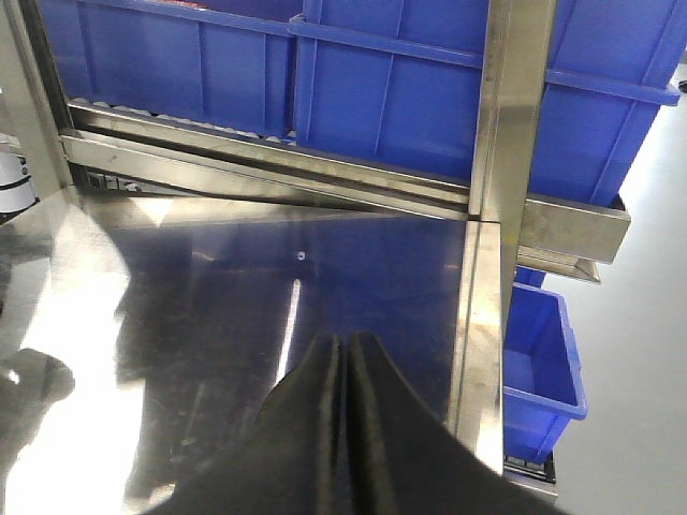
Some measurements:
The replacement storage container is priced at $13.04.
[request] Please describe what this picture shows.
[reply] The picture shows a shiny metal work surface with a raised metal frame behind it holding a row of blue plastic bins, another blue bin lower down at the right, and a blurred dark object in the foreground.
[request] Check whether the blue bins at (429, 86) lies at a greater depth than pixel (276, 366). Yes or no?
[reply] Yes.
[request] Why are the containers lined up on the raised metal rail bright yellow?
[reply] The containers on the raised rail are blue, not yellow.
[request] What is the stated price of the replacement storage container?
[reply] $13.04
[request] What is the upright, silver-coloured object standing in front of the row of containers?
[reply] It is a metal post that forms part of the frame.
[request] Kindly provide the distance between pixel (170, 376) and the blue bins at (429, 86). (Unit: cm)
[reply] 46.4 cm.
